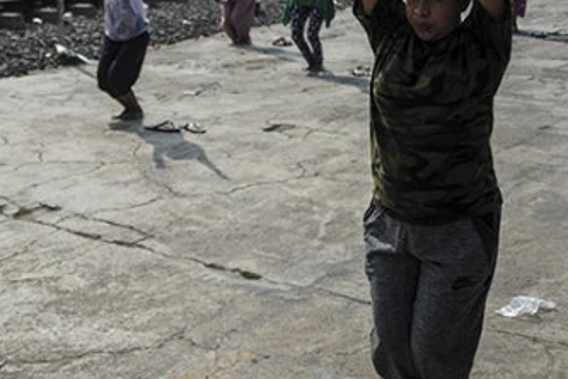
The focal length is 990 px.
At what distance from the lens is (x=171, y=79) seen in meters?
10.5

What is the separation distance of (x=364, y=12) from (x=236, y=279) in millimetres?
2069

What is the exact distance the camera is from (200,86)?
10.1 meters

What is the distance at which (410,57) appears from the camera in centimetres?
314

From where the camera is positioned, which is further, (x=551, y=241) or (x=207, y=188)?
(x=207, y=188)

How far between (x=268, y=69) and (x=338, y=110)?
2.30 meters

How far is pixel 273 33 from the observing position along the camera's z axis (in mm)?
13863

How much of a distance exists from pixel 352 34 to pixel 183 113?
5426 mm

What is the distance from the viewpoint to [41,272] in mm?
5103

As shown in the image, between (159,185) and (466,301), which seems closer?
(466,301)

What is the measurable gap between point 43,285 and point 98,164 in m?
2.32

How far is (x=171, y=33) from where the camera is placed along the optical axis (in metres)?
13.6

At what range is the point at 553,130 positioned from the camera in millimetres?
8126

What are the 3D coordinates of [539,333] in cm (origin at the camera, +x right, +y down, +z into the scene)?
(108, 61, 440)

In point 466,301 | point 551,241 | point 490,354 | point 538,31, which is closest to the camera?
point 466,301

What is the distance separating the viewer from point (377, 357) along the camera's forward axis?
11.2ft

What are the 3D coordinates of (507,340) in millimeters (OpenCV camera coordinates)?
(932, 627, 4336)

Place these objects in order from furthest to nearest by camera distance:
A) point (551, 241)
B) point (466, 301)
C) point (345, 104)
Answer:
1. point (345, 104)
2. point (551, 241)
3. point (466, 301)

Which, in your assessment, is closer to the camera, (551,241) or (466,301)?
(466,301)

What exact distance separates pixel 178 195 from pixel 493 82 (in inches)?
141

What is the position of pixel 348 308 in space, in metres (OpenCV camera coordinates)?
(0.29, 0.54, 4.70)

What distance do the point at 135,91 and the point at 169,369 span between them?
617 centimetres

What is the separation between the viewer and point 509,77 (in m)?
10.4
